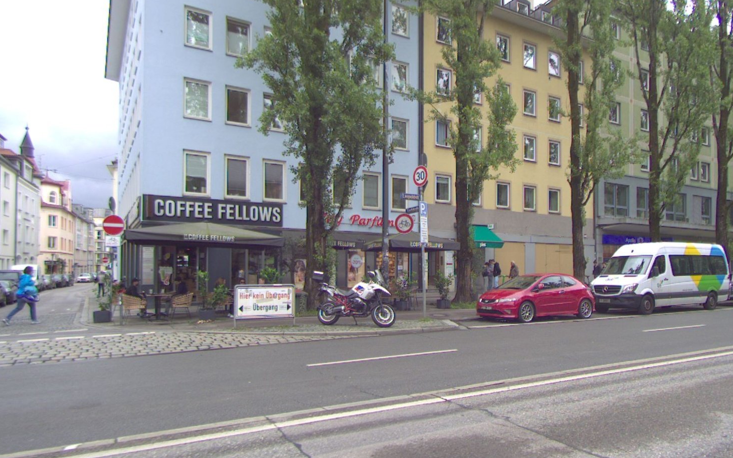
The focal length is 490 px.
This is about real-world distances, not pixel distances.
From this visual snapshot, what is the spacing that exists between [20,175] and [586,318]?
2479 inches

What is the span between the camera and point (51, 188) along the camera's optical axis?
78.0 metres

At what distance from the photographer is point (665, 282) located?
17.8 m

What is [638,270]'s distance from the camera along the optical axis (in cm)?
1718

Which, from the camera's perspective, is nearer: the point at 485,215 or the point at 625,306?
the point at 625,306

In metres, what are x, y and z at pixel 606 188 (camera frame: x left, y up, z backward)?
(-18.02, 2.90, -36.74)

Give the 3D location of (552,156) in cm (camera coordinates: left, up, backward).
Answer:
(-1214, 457, -3223)

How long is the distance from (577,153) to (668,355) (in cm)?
1771

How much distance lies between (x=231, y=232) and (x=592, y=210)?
26.8m

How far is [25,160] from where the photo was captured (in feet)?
196

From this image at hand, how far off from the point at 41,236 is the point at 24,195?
738 inches

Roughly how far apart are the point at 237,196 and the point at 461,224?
9754 mm

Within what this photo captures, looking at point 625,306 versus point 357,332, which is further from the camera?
point 625,306

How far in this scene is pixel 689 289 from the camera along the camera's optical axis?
18398mm

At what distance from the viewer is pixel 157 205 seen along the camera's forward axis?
20194 millimetres

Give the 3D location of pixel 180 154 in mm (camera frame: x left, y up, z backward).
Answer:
(7695, 2960, -20948)

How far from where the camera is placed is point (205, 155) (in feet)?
70.3

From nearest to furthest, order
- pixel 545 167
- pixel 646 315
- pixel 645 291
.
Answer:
pixel 646 315
pixel 645 291
pixel 545 167

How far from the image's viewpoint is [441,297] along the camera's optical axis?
18668 millimetres

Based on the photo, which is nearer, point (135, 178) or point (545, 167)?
point (135, 178)

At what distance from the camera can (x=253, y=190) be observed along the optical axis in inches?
877

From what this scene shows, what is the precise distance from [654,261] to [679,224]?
2285cm

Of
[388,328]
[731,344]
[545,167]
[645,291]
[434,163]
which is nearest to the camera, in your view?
[731,344]
